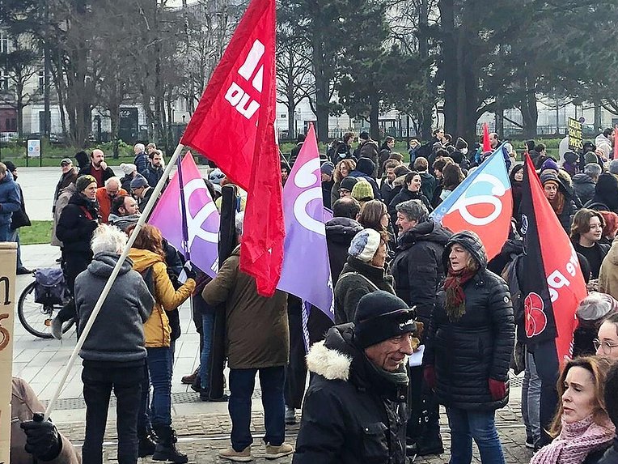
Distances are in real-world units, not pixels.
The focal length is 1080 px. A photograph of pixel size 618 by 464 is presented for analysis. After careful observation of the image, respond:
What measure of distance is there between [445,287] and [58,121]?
76.0m

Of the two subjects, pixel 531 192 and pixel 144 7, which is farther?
pixel 144 7

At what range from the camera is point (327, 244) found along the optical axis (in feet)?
25.6

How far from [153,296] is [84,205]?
423 centimetres

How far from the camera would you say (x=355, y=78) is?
4375 cm

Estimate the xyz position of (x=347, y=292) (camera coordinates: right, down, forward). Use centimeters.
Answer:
(24, 38, 667)

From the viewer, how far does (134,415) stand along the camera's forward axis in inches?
253

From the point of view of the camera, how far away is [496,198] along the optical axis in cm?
854

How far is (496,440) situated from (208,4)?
4681cm

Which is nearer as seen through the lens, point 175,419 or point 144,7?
point 175,419

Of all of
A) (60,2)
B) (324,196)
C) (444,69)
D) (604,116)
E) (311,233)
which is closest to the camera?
(311,233)

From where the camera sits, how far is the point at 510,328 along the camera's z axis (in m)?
6.23

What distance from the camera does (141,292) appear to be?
6393mm

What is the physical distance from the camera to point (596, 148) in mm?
21009

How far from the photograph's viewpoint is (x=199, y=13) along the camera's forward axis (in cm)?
5693

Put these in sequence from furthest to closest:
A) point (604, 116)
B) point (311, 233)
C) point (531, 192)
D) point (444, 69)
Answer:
point (604, 116) > point (444, 69) > point (311, 233) > point (531, 192)

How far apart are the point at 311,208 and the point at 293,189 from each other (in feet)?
0.93

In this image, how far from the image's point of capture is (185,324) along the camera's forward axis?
12.7 m

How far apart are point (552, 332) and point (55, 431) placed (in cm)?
325

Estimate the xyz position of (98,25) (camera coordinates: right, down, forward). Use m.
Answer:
(-10.38, -10.16, 52.86)

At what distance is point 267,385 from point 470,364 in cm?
171

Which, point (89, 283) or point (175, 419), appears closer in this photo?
point (89, 283)

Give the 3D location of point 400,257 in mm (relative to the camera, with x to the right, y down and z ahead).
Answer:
(634, 181, 7524)
